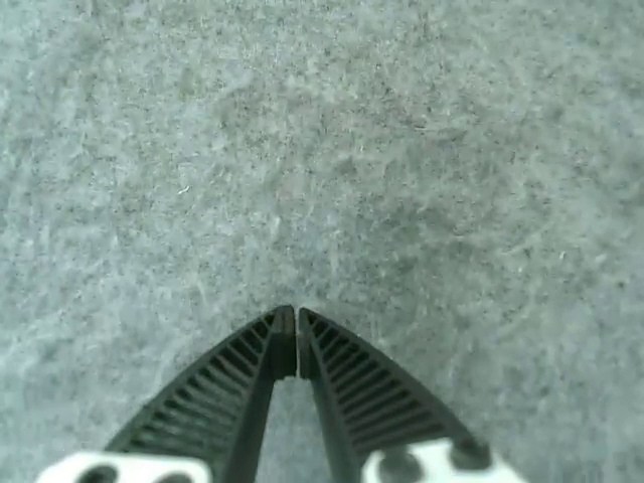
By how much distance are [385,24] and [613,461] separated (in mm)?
182

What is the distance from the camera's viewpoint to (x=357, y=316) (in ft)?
0.509

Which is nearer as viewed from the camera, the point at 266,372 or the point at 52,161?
the point at 266,372

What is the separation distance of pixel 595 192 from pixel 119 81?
0.186 metres

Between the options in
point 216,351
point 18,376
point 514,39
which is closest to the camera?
point 216,351

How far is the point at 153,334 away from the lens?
147mm

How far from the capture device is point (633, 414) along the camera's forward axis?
0.512ft

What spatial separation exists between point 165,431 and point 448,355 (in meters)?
0.101

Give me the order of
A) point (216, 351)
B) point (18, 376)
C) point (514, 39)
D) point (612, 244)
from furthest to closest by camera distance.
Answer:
point (514, 39), point (612, 244), point (18, 376), point (216, 351)

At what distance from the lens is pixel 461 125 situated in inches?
7.05

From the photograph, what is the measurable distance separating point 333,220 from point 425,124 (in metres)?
0.055

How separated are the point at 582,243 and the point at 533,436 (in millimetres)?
72

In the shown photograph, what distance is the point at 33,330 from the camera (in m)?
0.144

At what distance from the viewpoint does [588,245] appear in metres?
0.171

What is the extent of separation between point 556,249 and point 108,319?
15.9cm

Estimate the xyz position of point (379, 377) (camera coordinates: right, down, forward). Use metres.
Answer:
(0.013, 0.030, 0.100)

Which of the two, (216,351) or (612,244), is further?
(612,244)

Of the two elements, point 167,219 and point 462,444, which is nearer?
point 462,444

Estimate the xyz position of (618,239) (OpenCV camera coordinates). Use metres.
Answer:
(0.113, -0.001, 0.173)

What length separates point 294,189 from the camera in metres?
0.165

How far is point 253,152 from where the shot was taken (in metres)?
0.167

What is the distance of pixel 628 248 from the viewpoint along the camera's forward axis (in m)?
0.173

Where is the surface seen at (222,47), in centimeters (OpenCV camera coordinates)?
(-3.8, -7.5, 17.7)
